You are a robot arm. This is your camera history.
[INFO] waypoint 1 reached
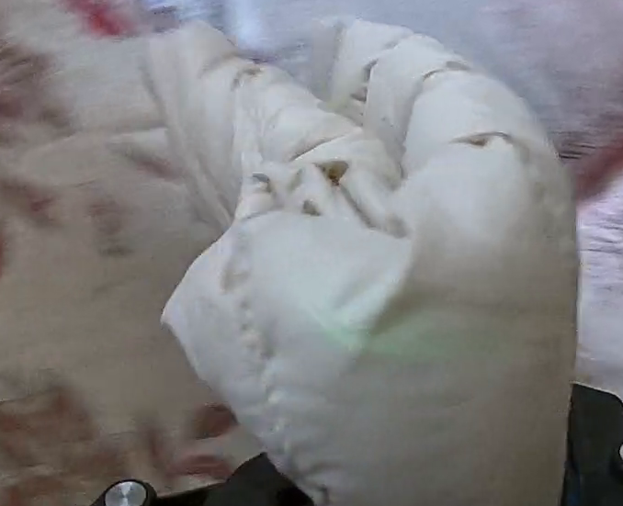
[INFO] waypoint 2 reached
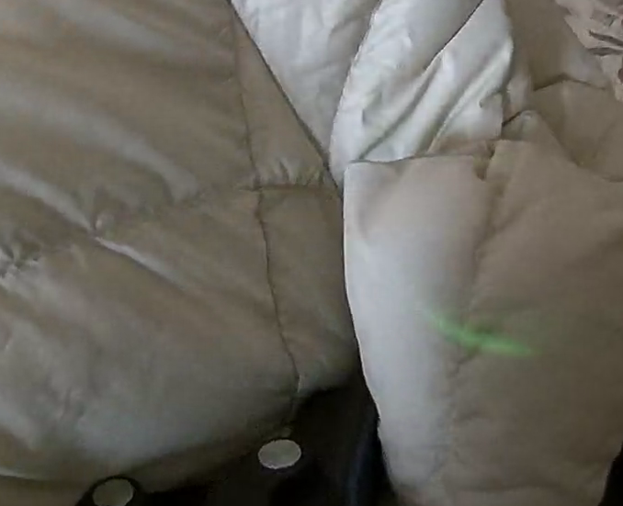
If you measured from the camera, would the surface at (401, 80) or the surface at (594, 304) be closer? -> surface at (594, 304)
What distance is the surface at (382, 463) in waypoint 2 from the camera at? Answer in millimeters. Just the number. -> 83
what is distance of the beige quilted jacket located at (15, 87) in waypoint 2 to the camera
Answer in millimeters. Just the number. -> 89
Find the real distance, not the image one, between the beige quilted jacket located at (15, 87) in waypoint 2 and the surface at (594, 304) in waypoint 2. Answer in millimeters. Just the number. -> 101
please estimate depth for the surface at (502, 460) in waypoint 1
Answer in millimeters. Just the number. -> 65
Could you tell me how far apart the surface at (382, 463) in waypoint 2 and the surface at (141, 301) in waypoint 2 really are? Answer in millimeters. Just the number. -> 45
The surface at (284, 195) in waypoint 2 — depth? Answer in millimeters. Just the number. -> 104
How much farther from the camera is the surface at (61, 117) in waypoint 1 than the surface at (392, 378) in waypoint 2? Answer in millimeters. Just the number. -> 200
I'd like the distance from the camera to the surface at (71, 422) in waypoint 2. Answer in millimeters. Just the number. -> 81
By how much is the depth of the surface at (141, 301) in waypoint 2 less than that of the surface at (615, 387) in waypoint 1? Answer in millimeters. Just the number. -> 366
